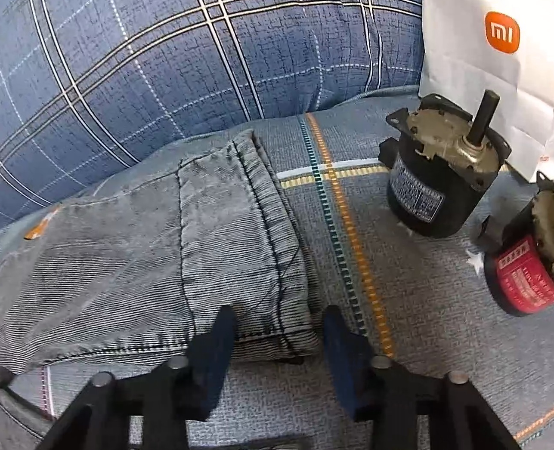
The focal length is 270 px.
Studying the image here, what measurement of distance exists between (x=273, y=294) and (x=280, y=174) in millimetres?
79

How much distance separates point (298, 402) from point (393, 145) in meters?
0.16

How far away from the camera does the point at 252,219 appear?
0.14 meters

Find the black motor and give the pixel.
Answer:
[438, 184]

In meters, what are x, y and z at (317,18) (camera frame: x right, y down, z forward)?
(0.034, -0.173, 0.169)

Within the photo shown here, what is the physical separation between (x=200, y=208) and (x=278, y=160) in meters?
0.06

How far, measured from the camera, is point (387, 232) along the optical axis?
0.447 ft

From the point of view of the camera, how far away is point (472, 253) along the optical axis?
12.2 centimetres

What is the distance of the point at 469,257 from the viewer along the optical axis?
121mm

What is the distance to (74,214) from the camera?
172 millimetres

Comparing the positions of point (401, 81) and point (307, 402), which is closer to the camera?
point (307, 402)

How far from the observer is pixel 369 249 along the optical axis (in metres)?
0.13

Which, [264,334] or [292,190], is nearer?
[264,334]

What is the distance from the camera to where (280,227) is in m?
0.14

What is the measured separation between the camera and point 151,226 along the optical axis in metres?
0.15

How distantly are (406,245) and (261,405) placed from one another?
0.359 ft

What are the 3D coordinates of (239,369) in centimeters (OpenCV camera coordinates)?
(-1.8, 6.7, 11.0)

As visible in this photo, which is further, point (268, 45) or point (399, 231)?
point (268, 45)
